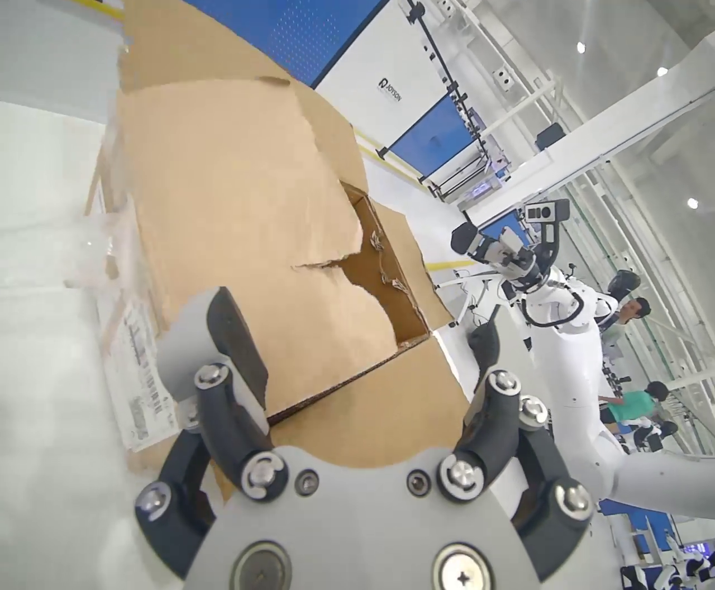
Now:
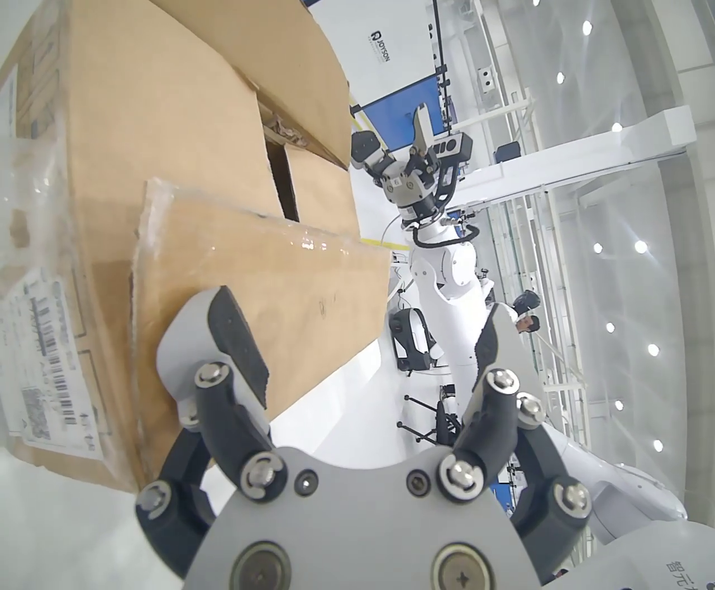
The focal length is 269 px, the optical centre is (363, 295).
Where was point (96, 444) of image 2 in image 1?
[172, 423]
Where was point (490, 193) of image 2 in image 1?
[544, 181]
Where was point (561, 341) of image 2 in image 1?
[685, 321]
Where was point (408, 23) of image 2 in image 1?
[408, 60]
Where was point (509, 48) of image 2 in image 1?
[517, 41]
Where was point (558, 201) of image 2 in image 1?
[627, 167]
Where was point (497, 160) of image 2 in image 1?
[540, 147]
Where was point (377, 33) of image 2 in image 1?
[384, 80]
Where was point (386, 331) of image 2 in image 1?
[470, 352]
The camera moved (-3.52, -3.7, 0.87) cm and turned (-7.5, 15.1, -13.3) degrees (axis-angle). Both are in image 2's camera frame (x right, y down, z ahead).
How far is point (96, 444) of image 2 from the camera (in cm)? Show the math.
Match in image 1: (172, 423)
Lens distortion: too large to triangulate
Depth by eye ~ 9.8 cm
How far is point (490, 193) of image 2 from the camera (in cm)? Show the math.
Match in image 1: (544, 181)
Lens distortion: small
With the camera's turn undone = (544, 181) rotated by (7.5, -15.1, 13.3) degrees = (484, 191)
Shift in x = 484 - 490 = -6 px, too small to triangulate
Depth by eye ~ 619.2 cm
